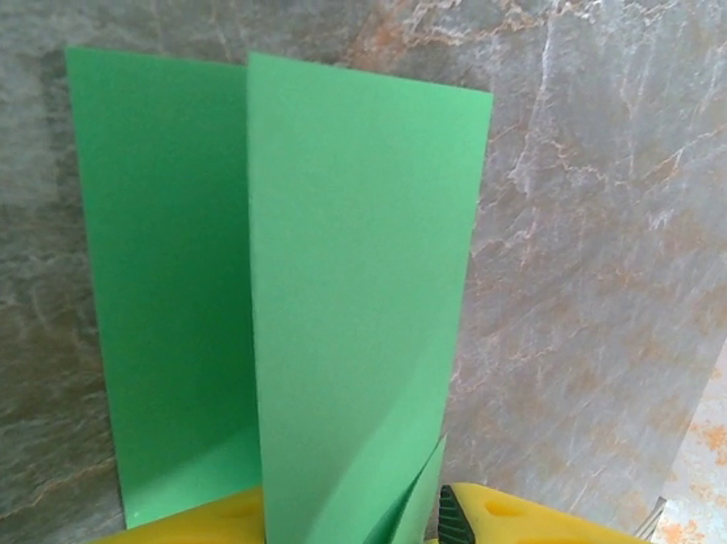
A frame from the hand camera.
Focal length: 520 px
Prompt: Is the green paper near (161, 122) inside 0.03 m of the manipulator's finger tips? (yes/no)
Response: No

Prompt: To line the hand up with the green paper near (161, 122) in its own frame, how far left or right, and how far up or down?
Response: 0.031 m to the left, 0.064 m up

